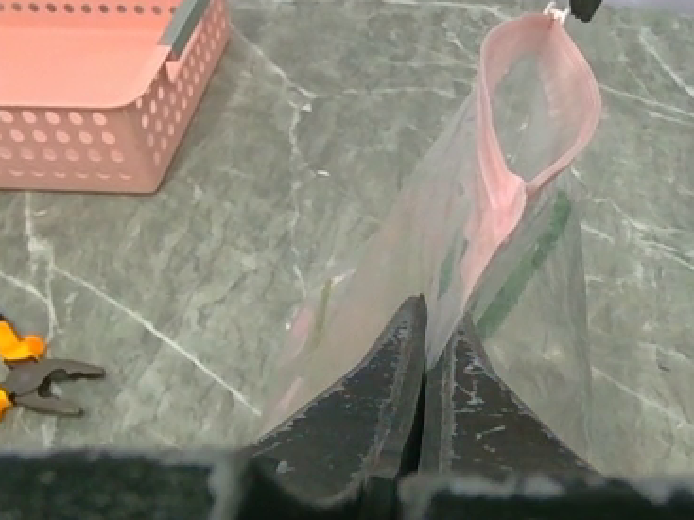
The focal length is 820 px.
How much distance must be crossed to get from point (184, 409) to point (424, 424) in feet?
1.257

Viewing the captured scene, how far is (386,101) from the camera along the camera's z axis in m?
0.614

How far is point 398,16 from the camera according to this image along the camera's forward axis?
0.691 metres

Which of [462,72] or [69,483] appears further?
[462,72]

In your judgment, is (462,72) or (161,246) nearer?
(161,246)

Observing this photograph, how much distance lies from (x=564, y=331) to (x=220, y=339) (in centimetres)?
19.6

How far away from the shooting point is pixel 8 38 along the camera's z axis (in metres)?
0.717

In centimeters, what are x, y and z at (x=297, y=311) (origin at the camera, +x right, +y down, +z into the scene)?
(-2.7, 3.0, 49.3)

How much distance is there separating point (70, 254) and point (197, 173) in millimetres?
98

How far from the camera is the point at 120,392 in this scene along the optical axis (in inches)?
18.60

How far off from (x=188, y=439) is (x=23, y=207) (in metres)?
0.230

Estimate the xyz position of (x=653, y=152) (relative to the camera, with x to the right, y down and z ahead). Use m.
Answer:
(0.214, -0.075, 0.545)

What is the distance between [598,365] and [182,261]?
0.862ft

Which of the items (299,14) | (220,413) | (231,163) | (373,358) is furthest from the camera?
(299,14)

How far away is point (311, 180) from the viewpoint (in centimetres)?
56.6

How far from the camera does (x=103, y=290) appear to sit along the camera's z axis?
523 mm

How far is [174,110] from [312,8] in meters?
0.191

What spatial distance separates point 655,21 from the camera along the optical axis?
649mm

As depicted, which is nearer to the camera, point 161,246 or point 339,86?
point 161,246

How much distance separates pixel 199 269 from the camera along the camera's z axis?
524 mm

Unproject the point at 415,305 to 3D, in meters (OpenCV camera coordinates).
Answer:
(0.012, 0.008, 0.139)

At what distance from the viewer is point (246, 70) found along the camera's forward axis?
65.9 cm

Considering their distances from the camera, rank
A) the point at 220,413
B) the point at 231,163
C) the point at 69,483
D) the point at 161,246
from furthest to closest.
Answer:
the point at 231,163
the point at 161,246
the point at 220,413
the point at 69,483
